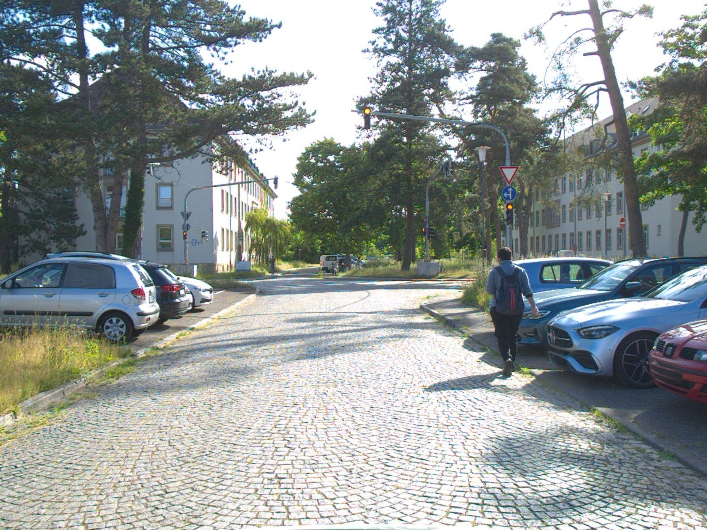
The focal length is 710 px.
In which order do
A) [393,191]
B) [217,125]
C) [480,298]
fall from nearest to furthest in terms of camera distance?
[480,298] < [217,125] < [393,191]

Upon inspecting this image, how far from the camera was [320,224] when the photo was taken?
70131 millimetres

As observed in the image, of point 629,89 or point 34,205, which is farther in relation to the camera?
point 34,205

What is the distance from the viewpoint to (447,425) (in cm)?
663

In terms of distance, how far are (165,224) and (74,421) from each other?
5644 centimetres

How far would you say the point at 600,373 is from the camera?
8.61m

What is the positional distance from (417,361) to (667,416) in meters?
3.99

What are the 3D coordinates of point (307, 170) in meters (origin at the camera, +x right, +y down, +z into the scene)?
(-4.52, -8.86, 70.08)

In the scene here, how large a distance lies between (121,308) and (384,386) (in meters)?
6.49

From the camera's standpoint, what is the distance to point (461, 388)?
8494 millimetres

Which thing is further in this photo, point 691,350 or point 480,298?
point 480,298

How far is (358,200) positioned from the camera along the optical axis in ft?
187

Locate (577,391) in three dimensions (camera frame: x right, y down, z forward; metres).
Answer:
(2.66, 1.44, 8.52)

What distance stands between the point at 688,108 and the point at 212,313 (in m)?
13.2

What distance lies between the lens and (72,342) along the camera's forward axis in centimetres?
1038

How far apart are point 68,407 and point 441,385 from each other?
4.25m

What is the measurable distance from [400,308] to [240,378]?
13233 mm

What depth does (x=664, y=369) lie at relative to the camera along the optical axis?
287 inches

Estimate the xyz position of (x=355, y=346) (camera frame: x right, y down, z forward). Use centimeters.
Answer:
(2, 134, 1232)

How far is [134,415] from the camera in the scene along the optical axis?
7.07m

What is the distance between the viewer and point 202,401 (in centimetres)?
767

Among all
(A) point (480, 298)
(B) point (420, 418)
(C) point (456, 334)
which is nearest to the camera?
(B) point (420, 418)

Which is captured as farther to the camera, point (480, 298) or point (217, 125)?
point (217, 125)
